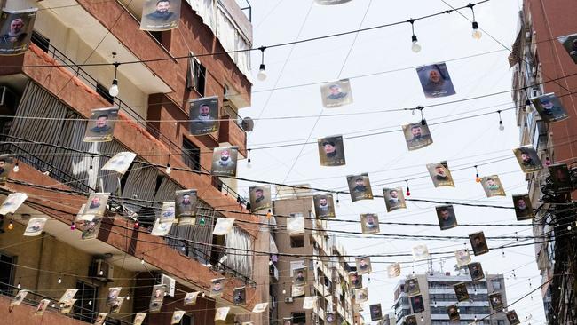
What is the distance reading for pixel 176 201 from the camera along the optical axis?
1838cm

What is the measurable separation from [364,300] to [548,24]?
15.8m

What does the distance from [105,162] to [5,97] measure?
3.57 metres

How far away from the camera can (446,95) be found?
13844mm

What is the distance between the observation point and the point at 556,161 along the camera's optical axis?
31734mm

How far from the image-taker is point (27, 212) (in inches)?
687

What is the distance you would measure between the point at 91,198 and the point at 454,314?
67.2 feet

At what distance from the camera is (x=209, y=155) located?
28.0 m

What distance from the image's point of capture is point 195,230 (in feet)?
83.4

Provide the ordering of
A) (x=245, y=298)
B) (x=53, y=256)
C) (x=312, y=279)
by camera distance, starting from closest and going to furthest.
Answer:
(x=53, y=256)
(x=245, y=298)
(x=312, y=279)

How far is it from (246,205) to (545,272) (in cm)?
2304

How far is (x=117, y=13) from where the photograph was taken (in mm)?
21391

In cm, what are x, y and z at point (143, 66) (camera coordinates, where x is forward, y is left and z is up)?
(2300, 481, 319)

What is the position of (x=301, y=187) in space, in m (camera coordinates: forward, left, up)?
(15.48, -0.29, -0.56)

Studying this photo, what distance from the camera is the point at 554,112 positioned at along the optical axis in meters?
15.5

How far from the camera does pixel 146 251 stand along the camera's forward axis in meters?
21.3

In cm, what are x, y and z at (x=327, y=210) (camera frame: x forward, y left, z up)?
(1931, -107, -132)

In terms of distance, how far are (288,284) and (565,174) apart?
3963 centimetres

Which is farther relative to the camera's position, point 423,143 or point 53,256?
point 53,256

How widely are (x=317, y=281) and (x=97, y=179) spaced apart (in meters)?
42.0

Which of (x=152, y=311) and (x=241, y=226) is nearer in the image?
(x=152, y=311)

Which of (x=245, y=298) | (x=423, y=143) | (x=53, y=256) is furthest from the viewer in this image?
(x=245, y=298)

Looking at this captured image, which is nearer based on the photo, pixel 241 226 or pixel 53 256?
pixel 53 256
